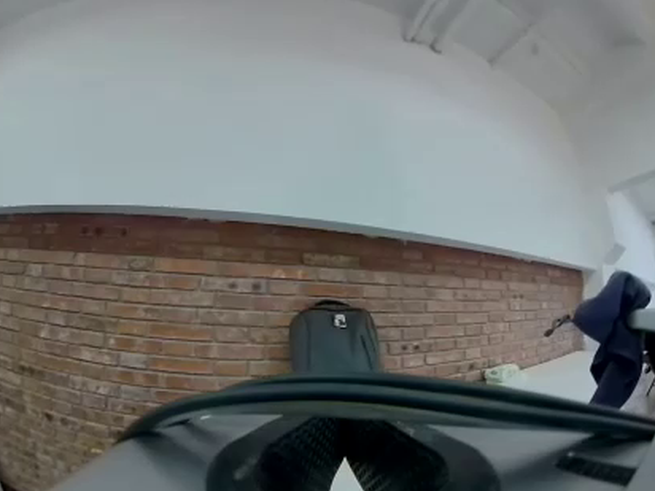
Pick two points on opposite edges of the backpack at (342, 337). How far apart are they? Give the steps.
Physical size ≈ 28.3 cm
Edge pixels: (288, 337), (377, 337)
Size in pixels = 377 - 288 = 89 px
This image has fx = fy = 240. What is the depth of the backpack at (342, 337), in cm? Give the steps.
Distance from the camera = focal length * physical size / size in pixels = 240 * 28.3 / 89 = 76.3 cm
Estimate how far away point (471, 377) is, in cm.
103.6
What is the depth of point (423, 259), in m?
1.049
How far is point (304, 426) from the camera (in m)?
0.080
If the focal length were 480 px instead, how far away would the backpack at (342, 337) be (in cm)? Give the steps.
Distance from the camera = focal length * physical size / size in pixels = 480 * 28.3 / 89 = 152.6 cm
